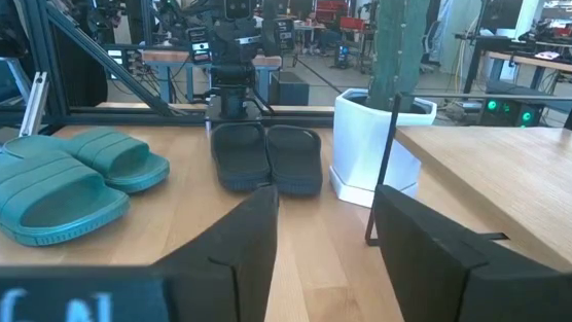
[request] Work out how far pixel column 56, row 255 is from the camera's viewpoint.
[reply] ~351 mm.
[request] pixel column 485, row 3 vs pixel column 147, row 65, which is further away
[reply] Pixel column 485, row 3.
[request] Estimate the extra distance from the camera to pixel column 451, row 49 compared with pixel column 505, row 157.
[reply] ~3480 mm.
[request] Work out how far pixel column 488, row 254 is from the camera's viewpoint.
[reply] ~64 mm.
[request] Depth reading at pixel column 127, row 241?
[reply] ~377 mm.
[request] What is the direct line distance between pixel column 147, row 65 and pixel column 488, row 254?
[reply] ~2068 mm.
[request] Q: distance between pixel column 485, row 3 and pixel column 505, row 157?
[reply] ~3823 mm.
